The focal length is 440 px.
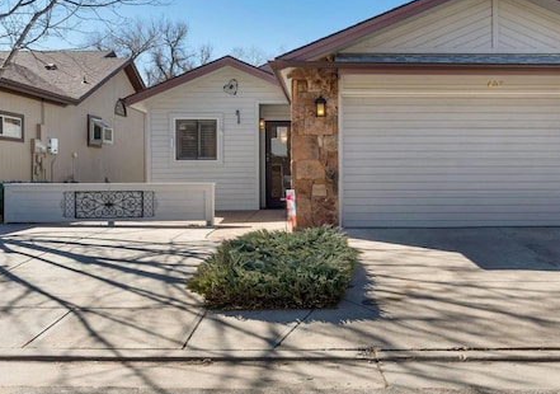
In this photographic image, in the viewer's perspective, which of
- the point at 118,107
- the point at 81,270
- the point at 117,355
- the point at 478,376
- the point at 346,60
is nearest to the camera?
the point at 478,376

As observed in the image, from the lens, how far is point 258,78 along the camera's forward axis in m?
12.2

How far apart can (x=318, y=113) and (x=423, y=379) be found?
5100 millimetres

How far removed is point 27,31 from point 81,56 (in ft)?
30.1

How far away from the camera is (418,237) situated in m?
6.87

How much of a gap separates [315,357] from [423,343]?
858 mm

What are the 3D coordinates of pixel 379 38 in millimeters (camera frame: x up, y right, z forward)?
(2681, 1681, 7289)

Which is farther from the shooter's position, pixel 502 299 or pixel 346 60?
pixel 346 60

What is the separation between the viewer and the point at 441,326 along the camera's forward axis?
371 centimetres

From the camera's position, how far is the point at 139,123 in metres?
20.5

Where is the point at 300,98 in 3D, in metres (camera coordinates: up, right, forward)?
(1.65, 0.35, 7.35)

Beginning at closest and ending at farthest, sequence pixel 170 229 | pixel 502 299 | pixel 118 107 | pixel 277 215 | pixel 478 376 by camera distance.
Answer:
1. pixel 478 376
2. pixel 502 299
3. pixel 170 229
4. pixel 277 215
5. pixel 118 107

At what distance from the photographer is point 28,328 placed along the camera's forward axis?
4.09m

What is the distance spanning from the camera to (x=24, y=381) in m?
3.20

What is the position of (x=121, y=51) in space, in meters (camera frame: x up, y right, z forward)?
(9.57, -10.30, 29.94)

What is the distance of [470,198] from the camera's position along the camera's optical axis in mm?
7378

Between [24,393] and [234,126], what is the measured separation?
391 inches

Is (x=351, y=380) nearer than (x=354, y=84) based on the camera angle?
Yes

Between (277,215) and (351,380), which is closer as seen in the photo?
(351,380)

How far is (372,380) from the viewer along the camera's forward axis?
2.94 m

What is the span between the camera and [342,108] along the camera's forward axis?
7.46m

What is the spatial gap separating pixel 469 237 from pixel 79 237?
253 inches

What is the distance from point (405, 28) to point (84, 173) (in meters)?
12.4
